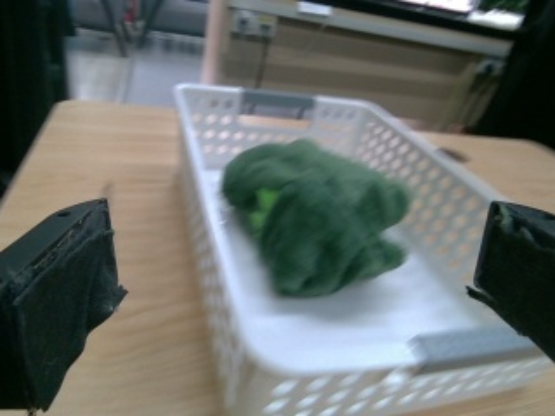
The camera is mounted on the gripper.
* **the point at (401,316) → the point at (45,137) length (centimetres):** 37
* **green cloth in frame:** yes
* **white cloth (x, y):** not in frame
